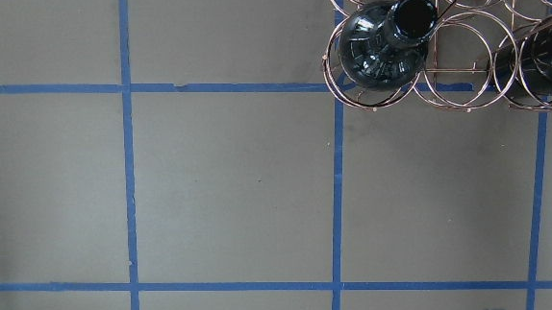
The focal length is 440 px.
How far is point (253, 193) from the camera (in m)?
0.526
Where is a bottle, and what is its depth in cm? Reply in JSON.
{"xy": [368, 46], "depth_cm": 33.5}
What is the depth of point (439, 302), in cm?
54.4
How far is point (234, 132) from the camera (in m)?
0.518
